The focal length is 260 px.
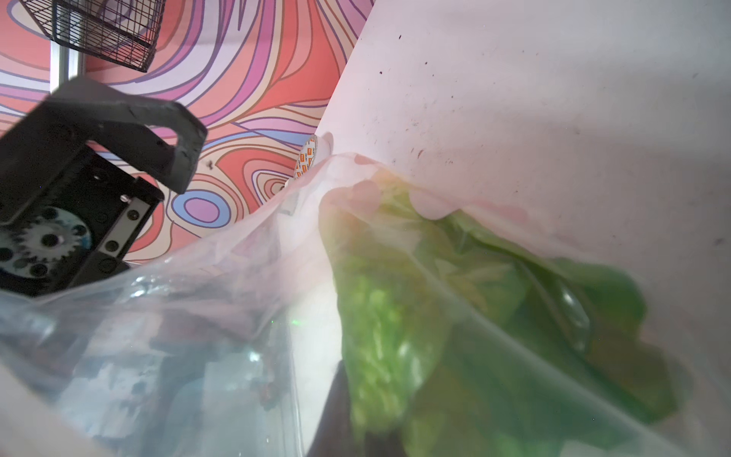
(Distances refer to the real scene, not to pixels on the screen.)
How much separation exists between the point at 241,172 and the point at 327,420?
1.887ft

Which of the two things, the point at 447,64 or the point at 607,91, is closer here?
the point at 607,91

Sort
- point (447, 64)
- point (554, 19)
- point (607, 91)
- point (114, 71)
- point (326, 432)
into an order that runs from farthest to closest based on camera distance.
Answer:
point (114, 71) → point (447, 64) → point (554, 19) → point (607, 91) → point (326, 432)

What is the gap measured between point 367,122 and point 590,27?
0.228 m

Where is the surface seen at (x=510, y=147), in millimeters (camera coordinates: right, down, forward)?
(102, -48, 165)

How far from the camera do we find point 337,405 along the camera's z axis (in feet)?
0.232

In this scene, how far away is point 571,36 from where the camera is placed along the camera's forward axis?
0.150 metres

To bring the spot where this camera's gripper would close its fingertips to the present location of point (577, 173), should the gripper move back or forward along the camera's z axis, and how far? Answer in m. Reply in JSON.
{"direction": "forward", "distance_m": 0.037}

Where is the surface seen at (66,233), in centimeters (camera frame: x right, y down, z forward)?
(-14.0, 0.2, 12.5)

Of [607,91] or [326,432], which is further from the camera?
[607,91]

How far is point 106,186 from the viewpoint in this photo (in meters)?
0.145

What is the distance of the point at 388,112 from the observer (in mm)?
299

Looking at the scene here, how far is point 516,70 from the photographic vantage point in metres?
0.174

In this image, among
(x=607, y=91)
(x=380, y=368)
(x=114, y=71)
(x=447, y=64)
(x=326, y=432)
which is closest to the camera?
(x=326, y=432)

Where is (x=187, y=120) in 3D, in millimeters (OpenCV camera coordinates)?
(-84, -51, 130)

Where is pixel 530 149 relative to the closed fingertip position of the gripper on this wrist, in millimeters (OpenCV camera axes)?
(107, -95, 59)

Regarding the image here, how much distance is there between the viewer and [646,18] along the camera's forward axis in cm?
12.4

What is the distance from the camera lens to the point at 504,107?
176mm

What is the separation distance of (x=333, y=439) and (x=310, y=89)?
0.557 metres

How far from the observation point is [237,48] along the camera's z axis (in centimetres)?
44.9

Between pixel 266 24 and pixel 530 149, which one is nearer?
pixel 530 149

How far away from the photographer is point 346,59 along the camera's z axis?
50.7 centimetres

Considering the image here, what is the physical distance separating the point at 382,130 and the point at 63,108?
0.836ft

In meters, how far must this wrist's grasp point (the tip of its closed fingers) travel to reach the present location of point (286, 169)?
0.547

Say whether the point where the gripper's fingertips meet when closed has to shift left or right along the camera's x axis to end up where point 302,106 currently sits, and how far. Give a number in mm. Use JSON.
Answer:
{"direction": "left", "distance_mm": 105}

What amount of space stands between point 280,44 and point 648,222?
1.757ft

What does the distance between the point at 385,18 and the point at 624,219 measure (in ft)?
1.263
